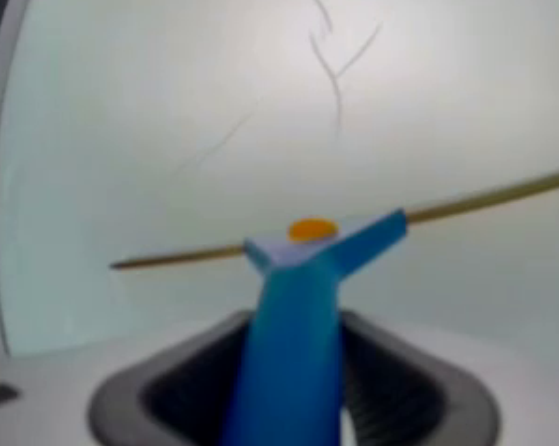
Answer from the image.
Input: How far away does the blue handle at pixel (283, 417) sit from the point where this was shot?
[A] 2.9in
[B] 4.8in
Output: [A]
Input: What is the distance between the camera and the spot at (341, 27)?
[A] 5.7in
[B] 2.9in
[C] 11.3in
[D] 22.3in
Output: [C]
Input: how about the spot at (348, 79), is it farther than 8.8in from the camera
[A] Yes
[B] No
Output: [A]
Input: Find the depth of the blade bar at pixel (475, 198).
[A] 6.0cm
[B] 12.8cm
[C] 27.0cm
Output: [C]
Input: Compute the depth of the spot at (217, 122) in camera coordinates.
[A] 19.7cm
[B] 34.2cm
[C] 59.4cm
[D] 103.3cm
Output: [B]
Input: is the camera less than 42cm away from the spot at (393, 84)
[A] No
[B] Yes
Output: [B]
